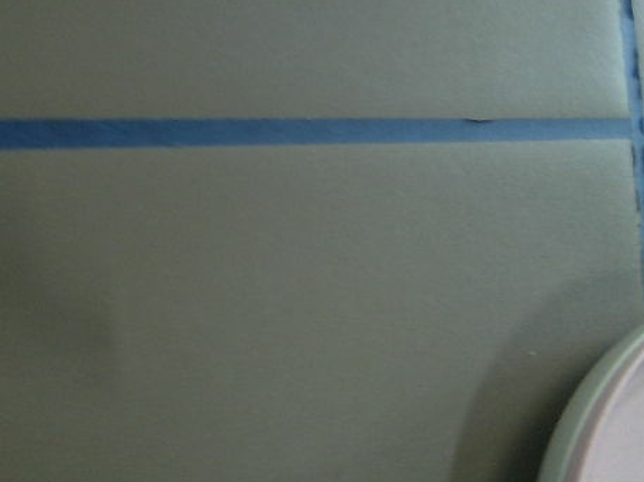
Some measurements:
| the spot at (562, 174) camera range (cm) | 31 |
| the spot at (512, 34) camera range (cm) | 30 |
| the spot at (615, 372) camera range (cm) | 29 |
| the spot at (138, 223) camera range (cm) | 22 |
